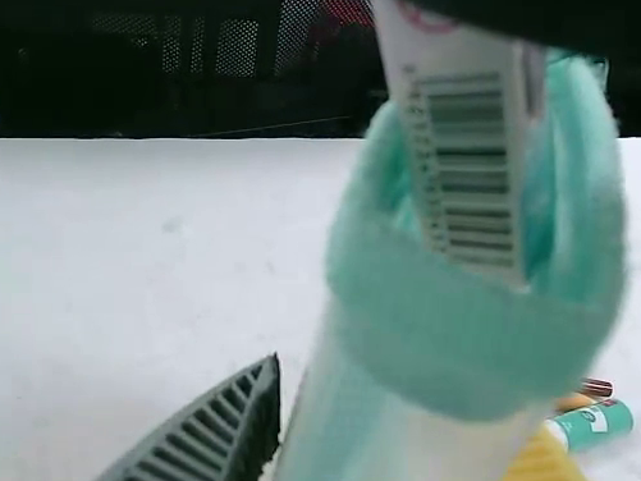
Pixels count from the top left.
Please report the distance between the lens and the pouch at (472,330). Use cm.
7.6cm
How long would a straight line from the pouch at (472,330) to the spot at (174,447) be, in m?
0.054m
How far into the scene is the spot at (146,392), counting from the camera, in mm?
303mm
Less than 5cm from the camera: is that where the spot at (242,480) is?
No
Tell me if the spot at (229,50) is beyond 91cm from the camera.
No
